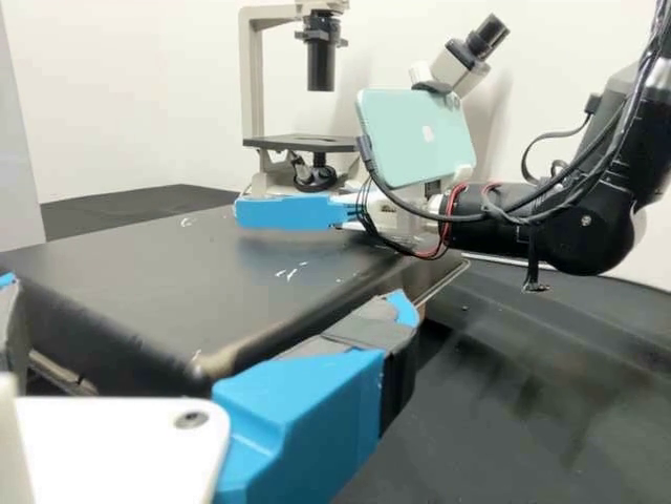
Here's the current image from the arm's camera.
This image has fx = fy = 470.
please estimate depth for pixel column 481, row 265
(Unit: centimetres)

Approximately 67.5 centimetres

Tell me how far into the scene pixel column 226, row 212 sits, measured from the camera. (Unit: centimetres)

Approximately 51.6 centimetres

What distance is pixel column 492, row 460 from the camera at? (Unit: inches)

Approximately 12.7 inches

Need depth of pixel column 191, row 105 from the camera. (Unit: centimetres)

Approximately 113.3 centimetres

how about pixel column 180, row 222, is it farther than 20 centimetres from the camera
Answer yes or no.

Yes

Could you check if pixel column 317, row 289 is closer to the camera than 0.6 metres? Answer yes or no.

Yes

